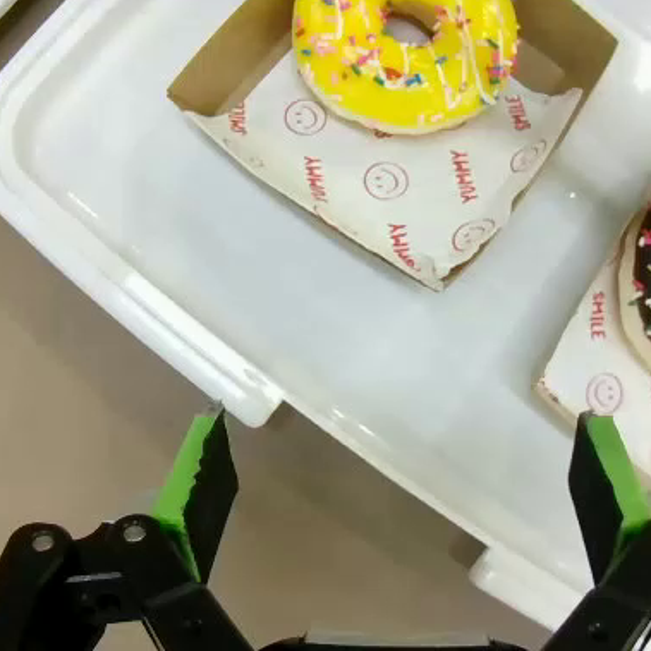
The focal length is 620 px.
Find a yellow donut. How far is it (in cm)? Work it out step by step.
Pixel: (390, 85)
Edges: (294, 19), (516, 46)
Size in the image = √((516 − 294)² + (46 − 19)²) = 224 px
Real size ≈ 8.9 cm
Distance from the camera = focal length × real size / size in the image = 620 × 8.9 / 224 = 24.6 cm
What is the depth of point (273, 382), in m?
0.23
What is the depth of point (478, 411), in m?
0.24
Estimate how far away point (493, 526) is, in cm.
22.7
